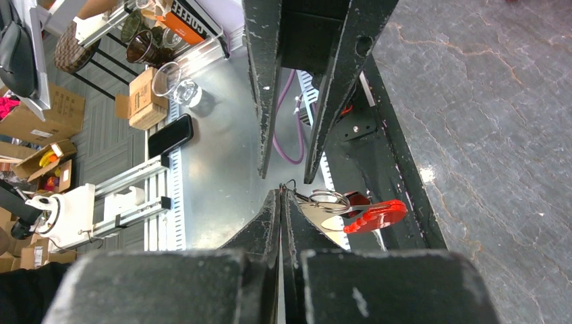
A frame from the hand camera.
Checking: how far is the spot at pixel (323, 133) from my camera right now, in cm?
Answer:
15.5 centimeters
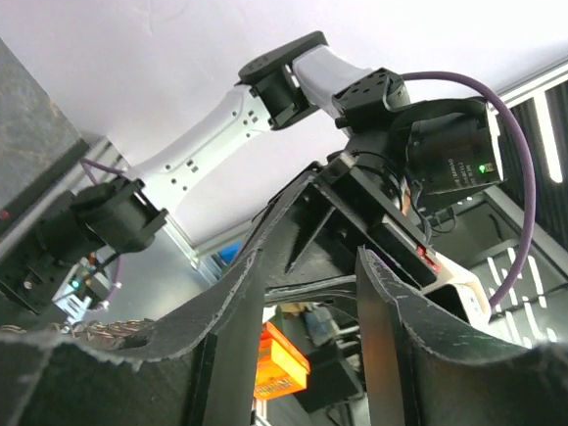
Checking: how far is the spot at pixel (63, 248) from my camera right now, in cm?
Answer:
52.5 centimeters
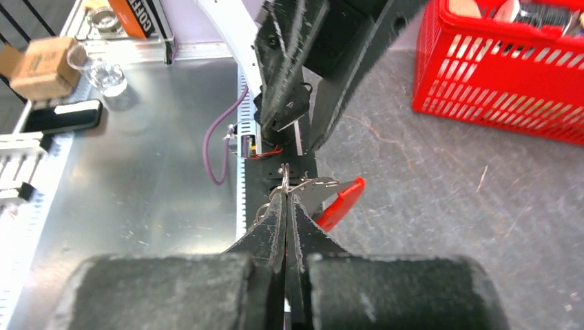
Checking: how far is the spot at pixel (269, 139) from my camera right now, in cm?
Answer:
57.0 centimeters
